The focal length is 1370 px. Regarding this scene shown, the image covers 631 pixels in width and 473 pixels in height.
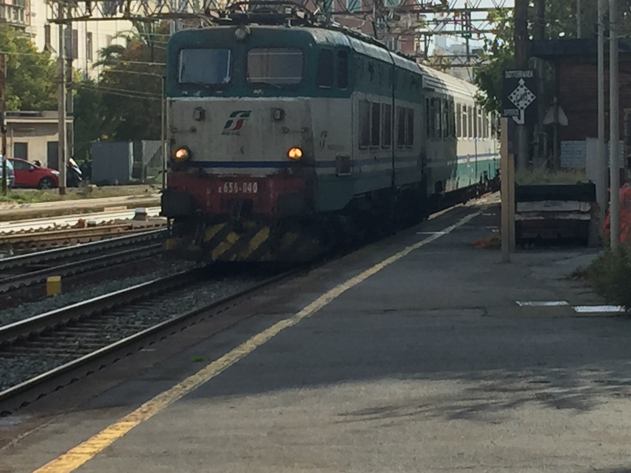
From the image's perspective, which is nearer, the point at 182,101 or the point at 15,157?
the point at 182,101

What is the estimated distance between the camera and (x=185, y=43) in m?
19.4

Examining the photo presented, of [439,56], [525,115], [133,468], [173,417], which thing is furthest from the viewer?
[439,56]

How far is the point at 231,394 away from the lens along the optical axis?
357 inches

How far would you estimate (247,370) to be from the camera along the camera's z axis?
10.1 m

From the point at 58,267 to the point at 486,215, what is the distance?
14.0 meters

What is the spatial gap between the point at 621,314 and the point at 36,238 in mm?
16918

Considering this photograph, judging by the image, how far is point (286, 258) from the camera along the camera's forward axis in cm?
1877

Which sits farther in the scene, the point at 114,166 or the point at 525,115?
the point at 114,166

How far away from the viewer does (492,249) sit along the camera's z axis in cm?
2148

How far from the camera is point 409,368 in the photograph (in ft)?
32.7

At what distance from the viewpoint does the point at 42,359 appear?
11926 millimetres

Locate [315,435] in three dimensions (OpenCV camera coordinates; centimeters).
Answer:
(0, 111, 768)

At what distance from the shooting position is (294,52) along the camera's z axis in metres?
18.9

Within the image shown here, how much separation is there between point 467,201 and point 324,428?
32.3 metres

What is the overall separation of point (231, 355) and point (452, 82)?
2285 centimetres

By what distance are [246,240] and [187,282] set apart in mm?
1052

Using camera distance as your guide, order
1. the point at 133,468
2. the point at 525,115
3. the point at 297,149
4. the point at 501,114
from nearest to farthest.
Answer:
the point at 133,468, the point at 297,149, the point at 525,115, the point at 501,114

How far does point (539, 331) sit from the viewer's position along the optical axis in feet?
38.8

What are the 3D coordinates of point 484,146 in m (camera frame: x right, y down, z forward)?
(4.81, -2.56, 39.00)

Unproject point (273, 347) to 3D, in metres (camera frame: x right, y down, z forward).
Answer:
(-0.34, 0.91, 11.23)

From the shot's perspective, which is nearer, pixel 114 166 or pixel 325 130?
pixel 325 130

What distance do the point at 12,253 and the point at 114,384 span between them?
14520 millimetres
